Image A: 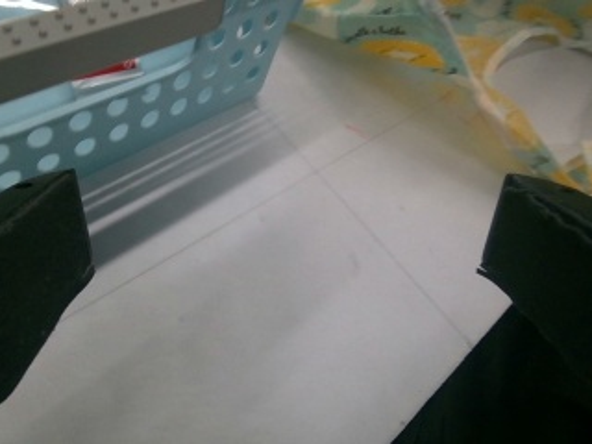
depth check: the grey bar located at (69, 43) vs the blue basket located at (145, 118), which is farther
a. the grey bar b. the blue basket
b
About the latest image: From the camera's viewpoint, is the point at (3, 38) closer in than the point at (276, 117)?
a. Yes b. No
a
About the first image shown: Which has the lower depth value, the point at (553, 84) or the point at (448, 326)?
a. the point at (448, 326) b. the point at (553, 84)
a
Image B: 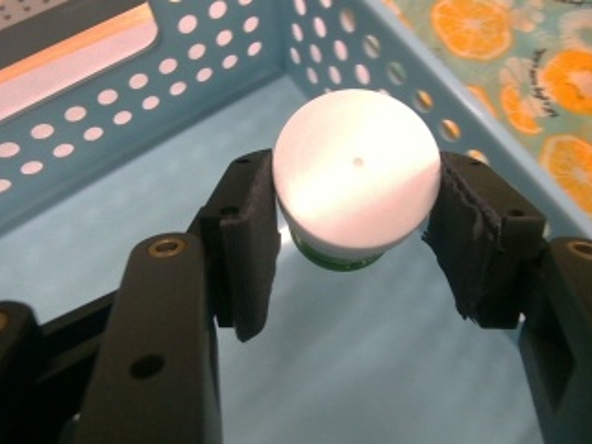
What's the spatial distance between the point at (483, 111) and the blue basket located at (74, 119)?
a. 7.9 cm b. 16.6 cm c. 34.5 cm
b
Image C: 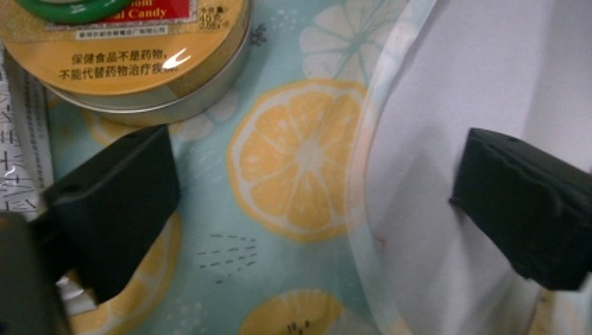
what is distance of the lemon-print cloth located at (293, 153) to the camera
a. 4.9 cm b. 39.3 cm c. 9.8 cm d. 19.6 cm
c
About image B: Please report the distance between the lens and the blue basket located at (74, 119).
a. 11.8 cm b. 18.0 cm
b
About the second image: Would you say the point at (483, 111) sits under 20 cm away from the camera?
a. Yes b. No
a
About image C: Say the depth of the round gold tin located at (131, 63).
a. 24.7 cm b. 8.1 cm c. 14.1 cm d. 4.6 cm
b
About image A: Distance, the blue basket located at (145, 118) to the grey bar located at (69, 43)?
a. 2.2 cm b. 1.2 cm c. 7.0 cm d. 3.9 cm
c
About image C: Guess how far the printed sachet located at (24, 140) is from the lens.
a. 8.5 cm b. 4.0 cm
a
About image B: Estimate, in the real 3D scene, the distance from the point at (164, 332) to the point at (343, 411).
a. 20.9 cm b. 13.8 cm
b
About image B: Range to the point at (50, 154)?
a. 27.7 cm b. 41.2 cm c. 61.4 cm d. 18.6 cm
d
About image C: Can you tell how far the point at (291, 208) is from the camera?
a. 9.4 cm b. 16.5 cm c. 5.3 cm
a
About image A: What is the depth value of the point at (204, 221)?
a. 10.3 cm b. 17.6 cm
b
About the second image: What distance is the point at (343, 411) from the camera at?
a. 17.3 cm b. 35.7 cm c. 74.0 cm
a
